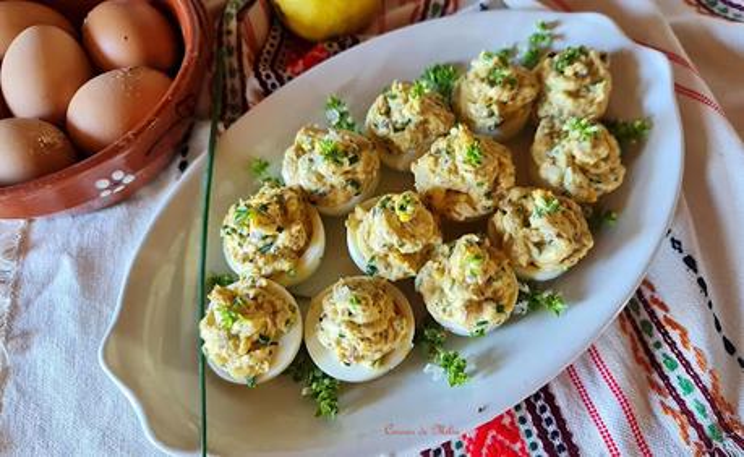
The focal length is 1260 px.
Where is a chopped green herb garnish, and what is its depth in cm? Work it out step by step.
Position in the image: (443, 355)
Edges: (423, 326), (464, 383)
Apparent size = sqrt((464 - 423)**2 + (383 - 326)**2) = 70 px
Actual size ~ 3.1 cm
Distance = focal length * actual size / apparent size = 1260 * 3.1 / 70 = 55.8 cm
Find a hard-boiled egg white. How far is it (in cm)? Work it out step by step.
Position in the image: (357, 370)
Edges: (308, 349), (414, 331)
Apparent size = sqrt((414 - 308)**2 + (349 - 331)**2) = 108 px
Actual size ~ 4.7 cm
Distance = focal length * actual size / apparent size = 1260 * 4.7 / 108 = 54.8 cm
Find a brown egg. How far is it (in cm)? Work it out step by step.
Position in the image: (114, 106)
Edges: (70, 135), (162, 73)
Apparent size = sqrt((162 - 70)**2 + (135 - 73)**2) = 111 px
Actual size ~ 5.3 cm
Distance = focal length * actual size / apparent size = 1260 * 5.3 / 111 = 60.2 cm
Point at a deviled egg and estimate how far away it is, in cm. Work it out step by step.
Position in the image: (359, 328)
Edges: (308, 352), (409, 305)
Apparent size = sqrt((409 - 308)**2 + (352 - 305)**2) = 111 px
Actual size ~ 4.8 cm
Distance = focal length * actual size / apparent size = 1260 * 4.8 / 111 = 54.5 cm
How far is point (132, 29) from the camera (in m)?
0.617
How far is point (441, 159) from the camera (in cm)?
57.6
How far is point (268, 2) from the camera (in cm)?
66.4
